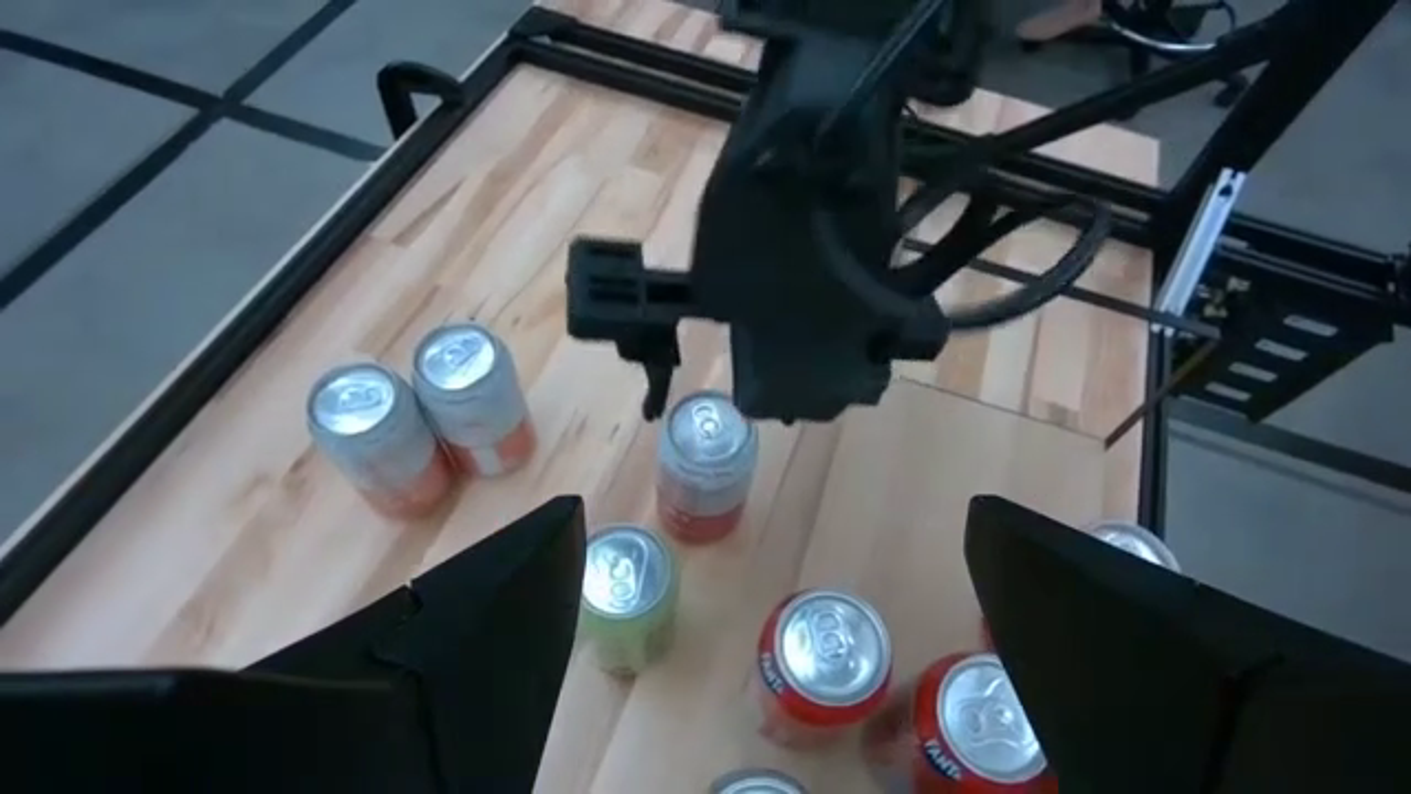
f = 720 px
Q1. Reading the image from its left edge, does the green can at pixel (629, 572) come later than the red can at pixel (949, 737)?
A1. no

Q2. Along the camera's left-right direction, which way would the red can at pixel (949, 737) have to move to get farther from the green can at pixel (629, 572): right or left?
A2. right

